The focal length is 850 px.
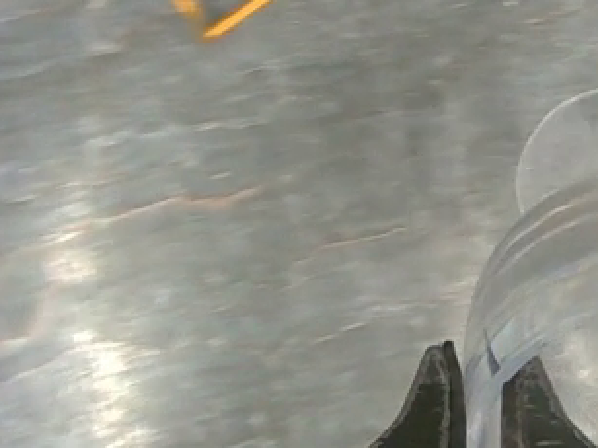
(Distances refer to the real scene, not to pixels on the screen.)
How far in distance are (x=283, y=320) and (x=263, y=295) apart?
0.043 ft

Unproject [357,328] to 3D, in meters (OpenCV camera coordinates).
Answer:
(0.025, 0.044, 0.359)

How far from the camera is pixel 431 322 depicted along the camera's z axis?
36.1 cm

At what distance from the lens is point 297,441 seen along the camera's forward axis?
0.360 m

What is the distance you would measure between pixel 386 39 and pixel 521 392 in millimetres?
259

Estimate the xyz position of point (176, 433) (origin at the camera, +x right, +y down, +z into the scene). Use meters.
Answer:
(-0.047, 0.085, 0.356)

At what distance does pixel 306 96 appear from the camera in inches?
13.85

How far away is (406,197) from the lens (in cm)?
35.7

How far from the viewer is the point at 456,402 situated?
0.113 metres

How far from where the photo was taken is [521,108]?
1.176 ft

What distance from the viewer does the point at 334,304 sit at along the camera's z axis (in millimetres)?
357

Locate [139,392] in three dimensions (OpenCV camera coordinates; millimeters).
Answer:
(-60, 67, 354)

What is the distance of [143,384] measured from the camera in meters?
0.354

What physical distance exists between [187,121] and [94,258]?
0.063 m

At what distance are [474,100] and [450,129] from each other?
16 millimetres

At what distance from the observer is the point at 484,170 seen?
35.9 centimetres

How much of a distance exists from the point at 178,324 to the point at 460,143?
13.7cm

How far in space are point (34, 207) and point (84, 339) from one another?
5.3cm
